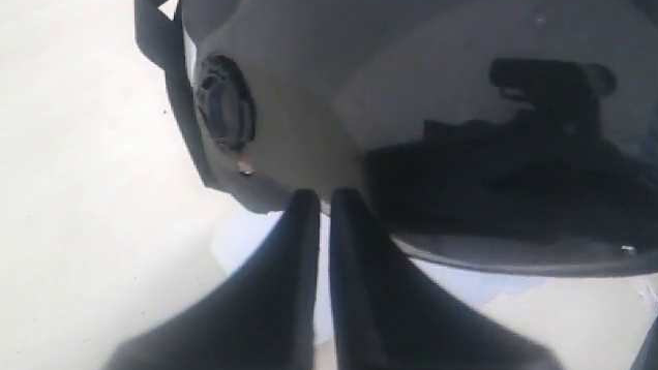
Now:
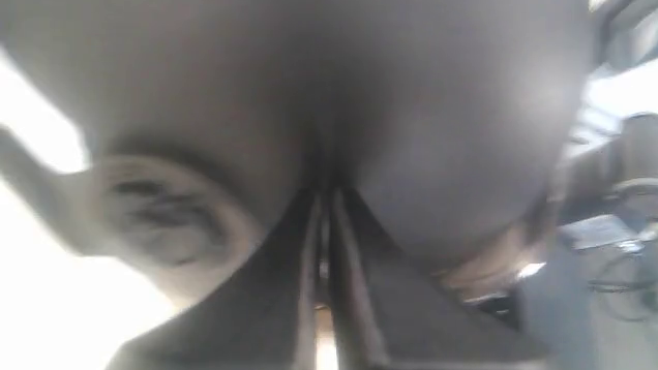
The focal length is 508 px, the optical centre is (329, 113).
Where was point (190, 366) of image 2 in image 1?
on the gripper
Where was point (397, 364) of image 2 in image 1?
on the gripper
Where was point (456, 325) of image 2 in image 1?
on the gripper
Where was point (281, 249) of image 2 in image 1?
on the gripper
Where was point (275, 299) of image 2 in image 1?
on the gripper
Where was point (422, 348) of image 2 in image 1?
on the gripper
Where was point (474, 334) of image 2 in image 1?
on the gripper
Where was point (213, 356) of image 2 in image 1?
on the gripper
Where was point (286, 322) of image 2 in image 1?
on the gripper
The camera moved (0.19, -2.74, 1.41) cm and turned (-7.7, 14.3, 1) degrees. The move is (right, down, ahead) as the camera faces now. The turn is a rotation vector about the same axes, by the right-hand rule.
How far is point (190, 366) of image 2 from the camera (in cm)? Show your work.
Same point in image 1: it moves with the camera, so can't triangulate
Estimated depth ≈ 5.0 cm
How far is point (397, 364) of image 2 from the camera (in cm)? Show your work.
Same point in image 1: it moves with the camera, so can't triangulate
Estimated depth ≈ 5.1 cm
